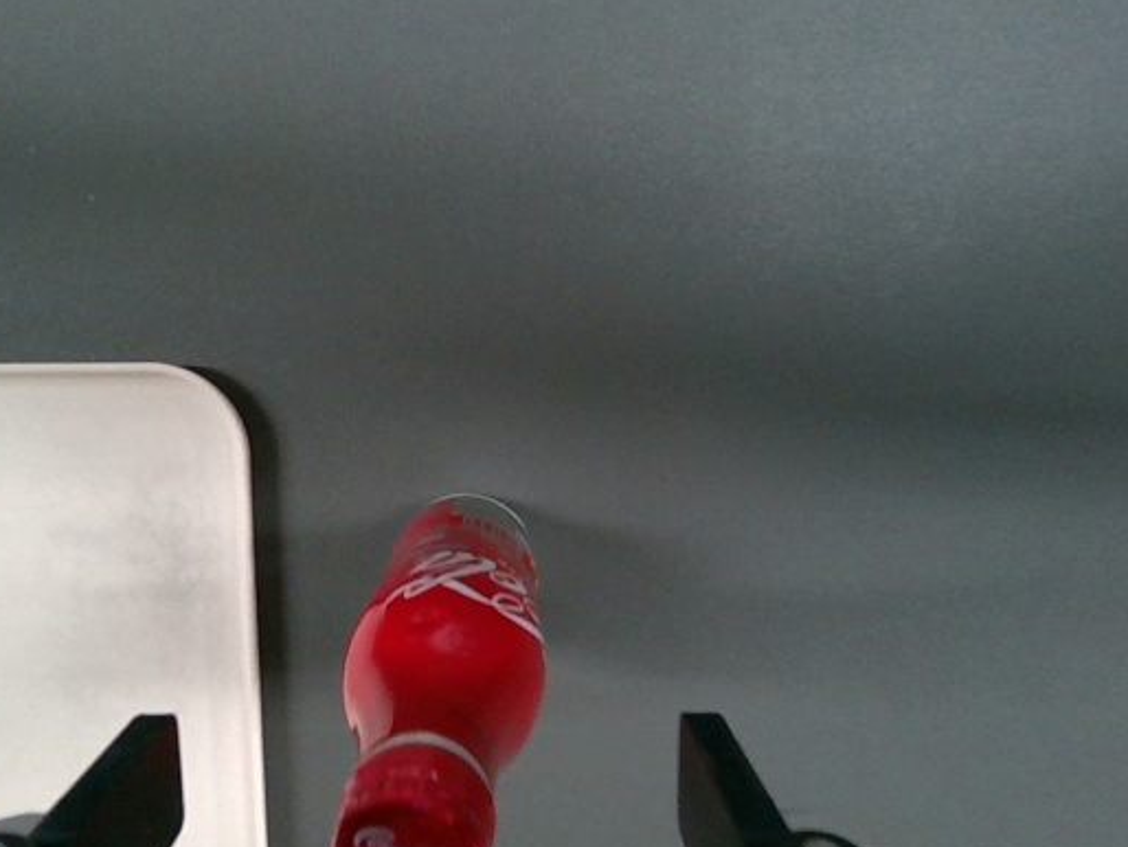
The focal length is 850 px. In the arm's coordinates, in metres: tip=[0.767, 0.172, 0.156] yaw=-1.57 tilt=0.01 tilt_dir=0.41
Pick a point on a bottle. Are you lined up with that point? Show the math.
Bottle: at (446, 657)
Where the gripper would land: (419, 730)
Error right in the image ~ 0.005 m
Error up in the image ~ 0.008 m
Image right, in the arm's axes = (cos(yaw), sin(yaw)) = (cos(-1.57), sin(-1.57)) = (0.001, -1.000)
Image up, in the arm's axes = (-sin(yaw), cos(yaw)) = (1.000, 0.001)
Move = error right * image right + error up * image up = 0.005 * (0.001, -1.000) + 0.008 * (1.000, 0.001) = (0.008, -0.005) m
Target = tip + move = (0.767, 0.172) + (0.008, -0.005) = (0.775, 0.167) m
Distance to move = sqrt(0.008**2 + (-0.005)**2) = 0.009 m
Lined up (within 0.02 m)? 0.009 < 0.02, so yes
